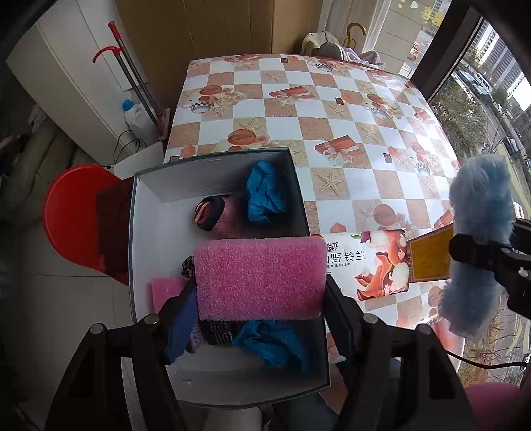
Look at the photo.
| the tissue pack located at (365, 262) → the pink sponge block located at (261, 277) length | 19.1 cm |
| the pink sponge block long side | 6.6 cm |
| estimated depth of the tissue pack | 23.4 cm |
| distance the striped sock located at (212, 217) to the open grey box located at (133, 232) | 10.7 cm |
